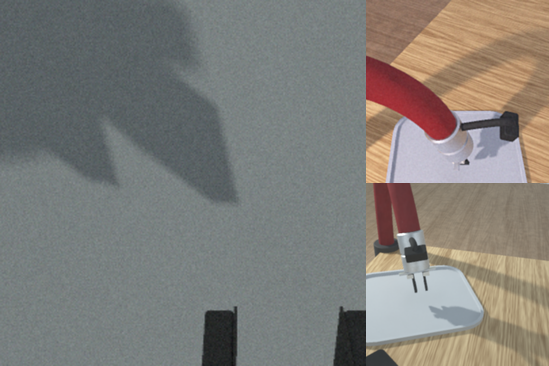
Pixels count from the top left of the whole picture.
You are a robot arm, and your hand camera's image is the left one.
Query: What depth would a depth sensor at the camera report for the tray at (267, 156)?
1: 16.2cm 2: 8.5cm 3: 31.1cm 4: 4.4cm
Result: 1
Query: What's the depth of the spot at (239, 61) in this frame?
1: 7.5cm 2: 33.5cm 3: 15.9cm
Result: 3
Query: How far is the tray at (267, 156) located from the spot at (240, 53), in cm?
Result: 2.5cm
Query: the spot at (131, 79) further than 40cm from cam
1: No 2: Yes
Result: 1
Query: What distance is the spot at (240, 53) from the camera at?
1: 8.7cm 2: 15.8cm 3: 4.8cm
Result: 2
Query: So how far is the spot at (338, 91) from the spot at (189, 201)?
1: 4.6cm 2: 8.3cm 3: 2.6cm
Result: 1
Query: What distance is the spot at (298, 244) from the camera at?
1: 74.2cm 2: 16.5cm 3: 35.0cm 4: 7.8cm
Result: 2
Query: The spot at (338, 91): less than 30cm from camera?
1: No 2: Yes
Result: 2
